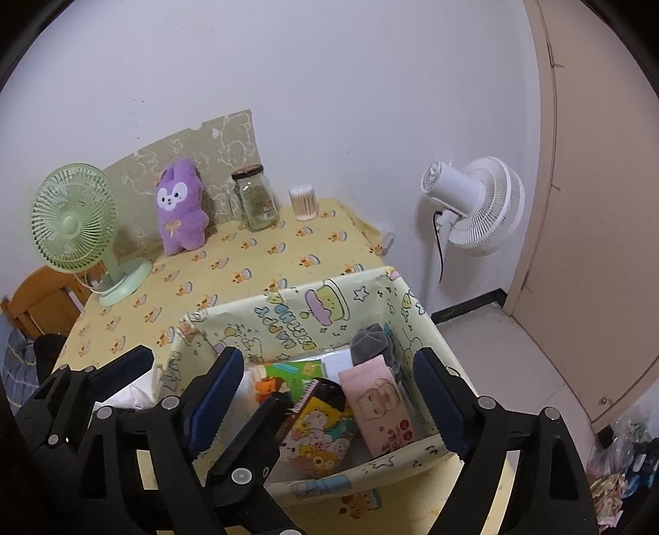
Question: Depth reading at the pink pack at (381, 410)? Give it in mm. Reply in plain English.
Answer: 168 mm from the camera.

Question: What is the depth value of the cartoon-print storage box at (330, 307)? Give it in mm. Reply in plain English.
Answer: Roughly 217 mm.

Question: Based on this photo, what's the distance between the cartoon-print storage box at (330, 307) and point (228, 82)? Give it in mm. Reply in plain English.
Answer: My estimate is 584 mm.

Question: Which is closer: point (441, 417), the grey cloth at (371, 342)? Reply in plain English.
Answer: Point (441, 417) sits closer.

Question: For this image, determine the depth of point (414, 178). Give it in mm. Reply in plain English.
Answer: Looks like 681 mm.

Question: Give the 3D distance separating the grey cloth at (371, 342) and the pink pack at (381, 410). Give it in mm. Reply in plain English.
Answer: Somewhere around 55 mm.

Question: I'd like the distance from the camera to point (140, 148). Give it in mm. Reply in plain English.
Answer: I'd say 446 mm.

